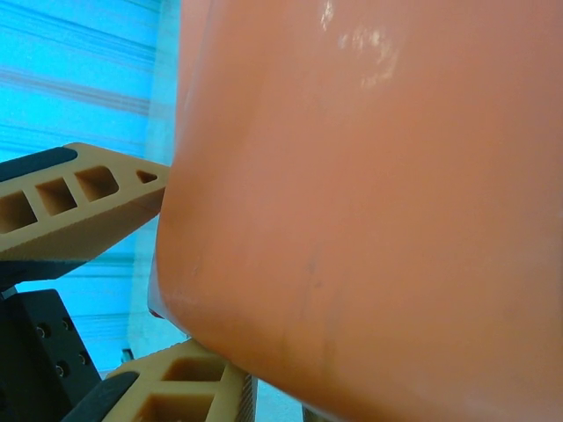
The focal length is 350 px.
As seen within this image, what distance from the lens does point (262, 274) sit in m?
0.069

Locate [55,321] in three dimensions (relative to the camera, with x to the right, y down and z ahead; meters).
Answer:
(-0.088, 0.044, 0.135)

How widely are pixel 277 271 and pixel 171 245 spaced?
0.038m

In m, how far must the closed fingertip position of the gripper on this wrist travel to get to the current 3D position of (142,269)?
0.543

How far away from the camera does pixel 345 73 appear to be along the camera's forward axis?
0.064 m

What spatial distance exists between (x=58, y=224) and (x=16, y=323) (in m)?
0.053

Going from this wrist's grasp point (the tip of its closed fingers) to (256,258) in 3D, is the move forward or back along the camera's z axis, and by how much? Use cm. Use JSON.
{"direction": "back", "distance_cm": 2.4}

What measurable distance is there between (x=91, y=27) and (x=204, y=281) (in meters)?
0.714

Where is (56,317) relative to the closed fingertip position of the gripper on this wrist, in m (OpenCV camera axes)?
(-0.089, 0.010, 0.043)

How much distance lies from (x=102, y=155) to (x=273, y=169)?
69 millimetres

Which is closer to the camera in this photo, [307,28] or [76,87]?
[307,28]

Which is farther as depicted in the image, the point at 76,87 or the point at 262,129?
the point at 76,87

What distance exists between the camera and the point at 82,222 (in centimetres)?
10.2

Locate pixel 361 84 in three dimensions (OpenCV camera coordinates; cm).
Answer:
(1.4, -2.2, 6.1)

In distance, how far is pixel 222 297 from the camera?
76mm

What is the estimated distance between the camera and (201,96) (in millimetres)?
94

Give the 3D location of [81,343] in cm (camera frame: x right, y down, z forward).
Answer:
(-8.1, 5.5, 14.1)

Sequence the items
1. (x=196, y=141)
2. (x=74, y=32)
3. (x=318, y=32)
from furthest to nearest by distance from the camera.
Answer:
(x=74, y=32) → (x=196, y=141) → (x=318, y=32)

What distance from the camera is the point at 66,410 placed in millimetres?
120

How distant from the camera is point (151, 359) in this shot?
69 mm

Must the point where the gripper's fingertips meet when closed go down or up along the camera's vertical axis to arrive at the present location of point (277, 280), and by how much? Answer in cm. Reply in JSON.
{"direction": "up", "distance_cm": 2.0}

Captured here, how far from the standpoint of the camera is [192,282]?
0.084m

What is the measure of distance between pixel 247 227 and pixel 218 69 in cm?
4.3

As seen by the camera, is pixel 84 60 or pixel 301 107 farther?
pixel 84 60

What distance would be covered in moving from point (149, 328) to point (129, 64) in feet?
1.587

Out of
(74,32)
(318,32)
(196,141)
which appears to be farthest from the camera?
(74,32)

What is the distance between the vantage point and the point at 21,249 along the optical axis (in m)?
0.097
